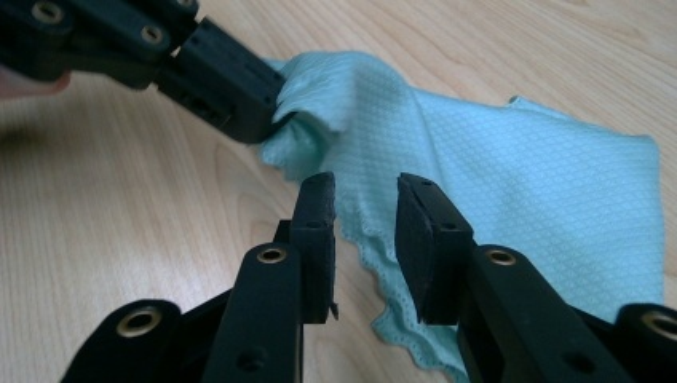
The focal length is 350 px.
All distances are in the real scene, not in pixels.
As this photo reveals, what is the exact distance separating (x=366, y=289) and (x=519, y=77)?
0.438 feet

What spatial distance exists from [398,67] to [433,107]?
0.156 feet

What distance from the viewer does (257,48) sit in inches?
7.68

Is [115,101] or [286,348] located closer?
[286,348]

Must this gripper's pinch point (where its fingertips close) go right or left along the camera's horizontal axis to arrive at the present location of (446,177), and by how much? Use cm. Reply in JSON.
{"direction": "right", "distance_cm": 3.4}

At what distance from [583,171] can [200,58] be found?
0.447ft

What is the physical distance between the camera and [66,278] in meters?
0.13

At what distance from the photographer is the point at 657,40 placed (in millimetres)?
183

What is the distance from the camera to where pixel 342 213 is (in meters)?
0.13

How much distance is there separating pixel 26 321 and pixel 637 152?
23.3cm

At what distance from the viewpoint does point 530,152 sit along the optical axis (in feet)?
0.44

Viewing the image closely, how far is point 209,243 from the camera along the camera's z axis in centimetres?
13.7

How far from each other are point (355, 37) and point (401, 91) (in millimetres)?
88

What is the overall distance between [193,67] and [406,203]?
0.241 ft

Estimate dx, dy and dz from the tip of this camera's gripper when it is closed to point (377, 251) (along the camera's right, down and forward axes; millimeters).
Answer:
(6, 13, 13)

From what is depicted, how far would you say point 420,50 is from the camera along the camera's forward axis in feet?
0.62

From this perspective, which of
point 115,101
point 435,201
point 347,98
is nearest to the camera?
point 435,201

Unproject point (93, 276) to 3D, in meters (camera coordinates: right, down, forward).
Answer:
(-0.094, 0.033, 0.133)

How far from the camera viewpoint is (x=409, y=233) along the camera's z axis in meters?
0.09

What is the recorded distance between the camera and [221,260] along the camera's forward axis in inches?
5.25

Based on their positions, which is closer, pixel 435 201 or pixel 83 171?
pixel 435 201

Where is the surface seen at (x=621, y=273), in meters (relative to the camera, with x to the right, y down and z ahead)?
(0.092, 0.026, 0.111)

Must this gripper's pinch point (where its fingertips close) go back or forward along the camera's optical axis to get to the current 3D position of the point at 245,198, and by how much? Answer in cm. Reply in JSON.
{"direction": "forward", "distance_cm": 3.4}

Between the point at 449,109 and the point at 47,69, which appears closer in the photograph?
the point at 47,69

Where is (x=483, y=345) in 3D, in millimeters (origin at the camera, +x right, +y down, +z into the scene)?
(28, 29, 65)

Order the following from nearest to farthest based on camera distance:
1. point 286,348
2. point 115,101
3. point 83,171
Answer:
point 286,348
point 83,171
point 115,101

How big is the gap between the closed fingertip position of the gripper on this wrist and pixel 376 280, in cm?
2.8
